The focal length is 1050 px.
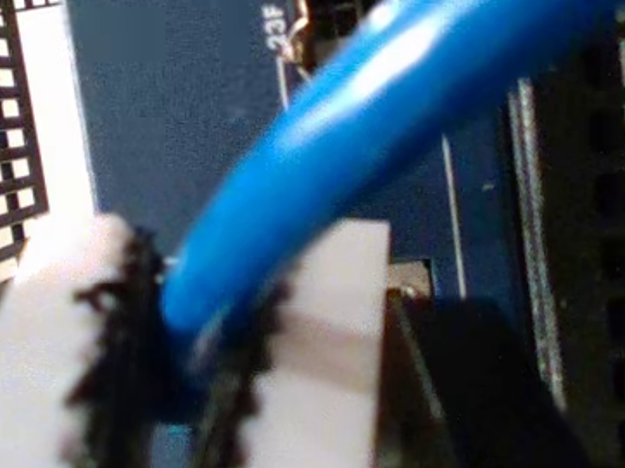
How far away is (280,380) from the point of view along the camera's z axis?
3.08 inches

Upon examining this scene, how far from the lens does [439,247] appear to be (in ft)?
0.378

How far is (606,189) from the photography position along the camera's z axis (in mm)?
102

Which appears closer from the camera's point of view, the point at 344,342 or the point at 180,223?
the point at 344,342

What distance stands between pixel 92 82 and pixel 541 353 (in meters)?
0.056

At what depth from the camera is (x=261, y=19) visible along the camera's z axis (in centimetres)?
11.4

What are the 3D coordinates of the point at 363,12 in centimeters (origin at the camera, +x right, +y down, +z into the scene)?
(0.5, -2.4, 11.3)

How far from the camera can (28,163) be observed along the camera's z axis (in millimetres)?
533

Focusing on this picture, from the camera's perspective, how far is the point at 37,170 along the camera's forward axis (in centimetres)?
53.7

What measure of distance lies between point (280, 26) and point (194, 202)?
0.070 ft

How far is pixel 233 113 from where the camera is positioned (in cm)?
11.5

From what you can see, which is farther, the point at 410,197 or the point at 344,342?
the point at 410,197

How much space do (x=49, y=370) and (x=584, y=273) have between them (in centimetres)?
5.3

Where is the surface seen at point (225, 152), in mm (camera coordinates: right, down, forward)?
(-10, -9, 116)

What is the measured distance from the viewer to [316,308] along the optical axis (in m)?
0.087

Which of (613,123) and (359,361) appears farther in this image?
(613,123)
